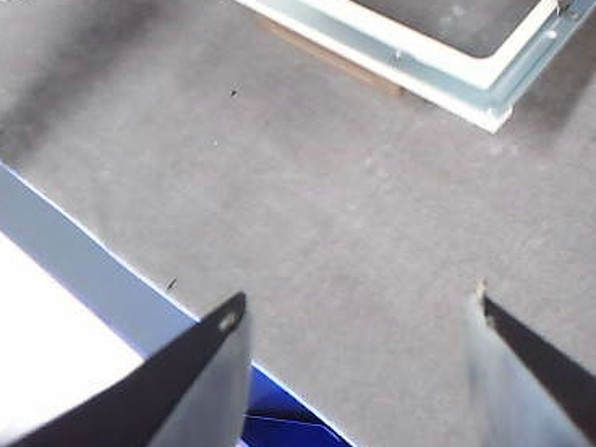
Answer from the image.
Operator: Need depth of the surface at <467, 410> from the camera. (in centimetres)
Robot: About 45.0 cm.
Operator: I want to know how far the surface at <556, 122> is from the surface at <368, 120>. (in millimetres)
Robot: It's about 135 mm.
